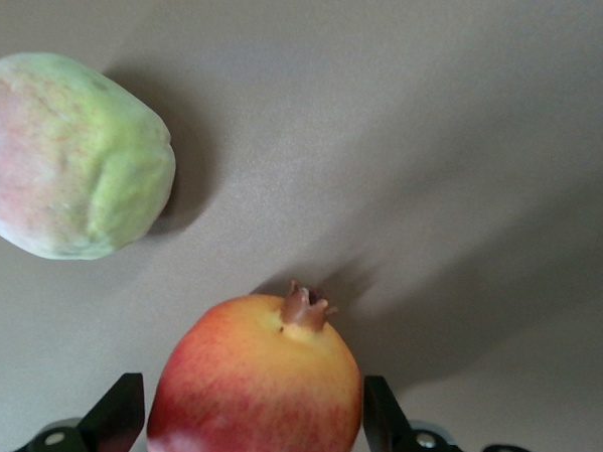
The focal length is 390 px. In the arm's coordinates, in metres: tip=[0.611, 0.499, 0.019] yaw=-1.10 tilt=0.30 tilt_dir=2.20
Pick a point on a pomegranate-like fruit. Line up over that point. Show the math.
Pomegranate-like fruit: pixel (257, 398)
Going straight down, the gripper lands at: (257, 384)
Offset right in the image ≈ 0.016 m
Offset up in the image ≈ 0.020 m, ignoring height (the point only appears below the landing spot because of the viewpoint)
Image right, in the arm's axes = (cos(yaw), sin(yaw)) = (cos(-1.10), sin(-1.10)) = (0.454, -0.891)
Image up, in the arm's axes = (-sin(yaw), cos(yaw)) = (0.891, 0.454)
Move = offset right * image right + offset up * image up = 0.016 * (0.454, -0.891) + 0.020 * (0.891, 0.454) = (0.025, -0.005) m
New position = tip + move = (0.611, 0.499) + (0.025, -0.005) = (0.636, 0.494) m
Length of the move = sqrt(0.025^2 + (-0.005)^2) = 0.025 m
Lined up already (within 0.02 m)? 0.025 >= 0.02, so no
